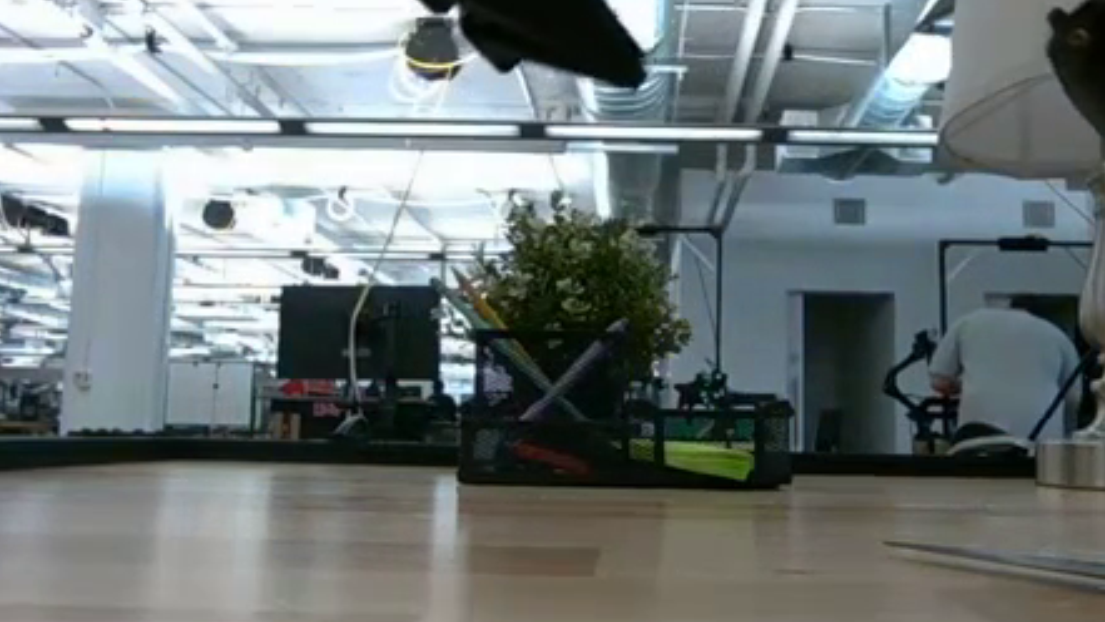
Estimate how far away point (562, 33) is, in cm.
30.2
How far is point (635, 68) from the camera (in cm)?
33.7
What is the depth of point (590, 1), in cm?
30.0
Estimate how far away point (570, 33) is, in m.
0.302
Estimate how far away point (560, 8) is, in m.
0.300
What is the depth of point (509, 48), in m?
0.353
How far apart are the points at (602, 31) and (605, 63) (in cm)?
3.4
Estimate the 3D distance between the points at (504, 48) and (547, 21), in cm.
6.2
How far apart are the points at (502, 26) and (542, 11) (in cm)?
5.5
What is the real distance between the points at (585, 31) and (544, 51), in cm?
4.6
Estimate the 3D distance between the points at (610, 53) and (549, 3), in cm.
2.8
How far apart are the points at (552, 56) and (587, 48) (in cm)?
4.3
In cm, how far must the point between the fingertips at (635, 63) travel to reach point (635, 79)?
1.4
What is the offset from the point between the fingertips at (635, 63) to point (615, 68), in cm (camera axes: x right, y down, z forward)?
-0.8, -0.3, 1.4
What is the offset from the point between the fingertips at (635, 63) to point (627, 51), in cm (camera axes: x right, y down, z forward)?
-0.3, 0.1, -1.7
